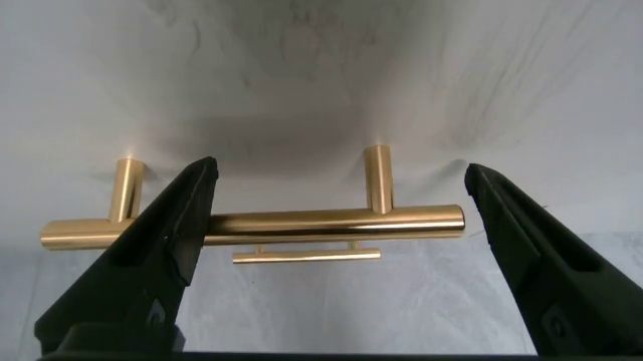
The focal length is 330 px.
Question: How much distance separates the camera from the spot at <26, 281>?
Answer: 53.9 centimeters from the camera.

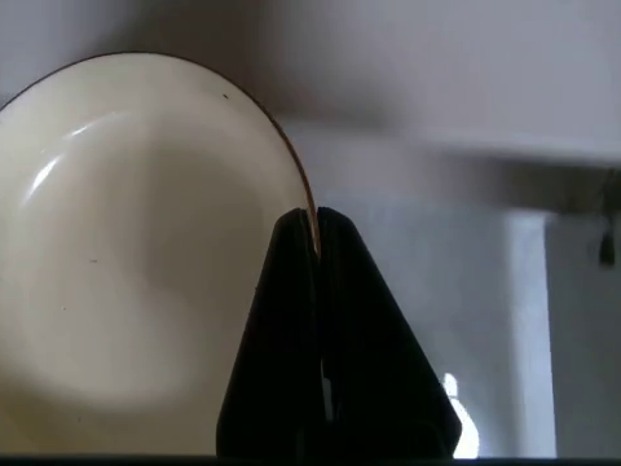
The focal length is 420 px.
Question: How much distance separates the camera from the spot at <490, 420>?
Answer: 58.5 centimeters from the camera.

